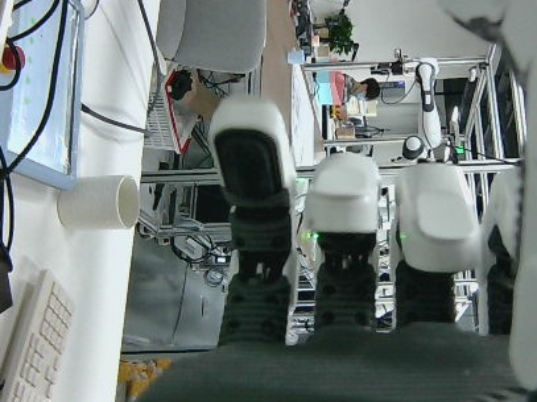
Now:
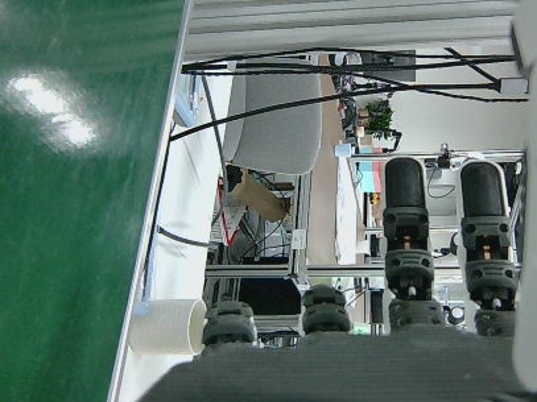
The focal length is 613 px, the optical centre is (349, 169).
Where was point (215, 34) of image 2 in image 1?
out of view
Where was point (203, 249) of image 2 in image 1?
[139, 135]
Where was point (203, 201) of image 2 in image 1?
[136, 86]
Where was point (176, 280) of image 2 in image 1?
[109, 163]
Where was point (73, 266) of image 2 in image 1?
out of view
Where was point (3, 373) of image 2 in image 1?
out of view
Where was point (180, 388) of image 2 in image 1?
on the gripper
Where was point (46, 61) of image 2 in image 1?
out of view
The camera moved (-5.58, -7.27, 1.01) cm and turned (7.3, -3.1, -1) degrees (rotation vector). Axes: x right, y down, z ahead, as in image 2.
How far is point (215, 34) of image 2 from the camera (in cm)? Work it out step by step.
In image 1: out of view, so can't triangulate
Depth ≈ 56.5 cm
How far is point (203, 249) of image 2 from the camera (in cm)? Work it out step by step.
In image 1: (139, 135)
Lens distortion: small
Without the rotation = (139, 135) rotated by (-7.3, 3.1, 1) degrees = (175, 210)
Parallax in y = 210 - 249 = -39 px
Pixels from centre = 210 - 169 = 41 px
Depth = (focal length × move down - pixels from centre × move ahead) / parallax = (613 × (-7.27) - 41 × 1.01) / (-39) = (-4456.51 - 41.41) / (-39) = -4497.92 / (-39) = 115.3 cm
